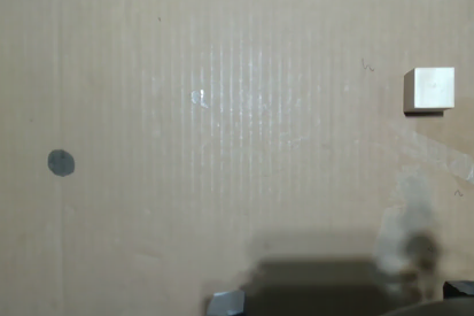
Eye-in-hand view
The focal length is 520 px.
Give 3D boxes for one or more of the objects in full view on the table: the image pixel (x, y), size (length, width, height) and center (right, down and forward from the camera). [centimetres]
- wooden cube: [426, 90], [3.0, 3.0, 3.4], [14.6, -5.0, 40.0] cm

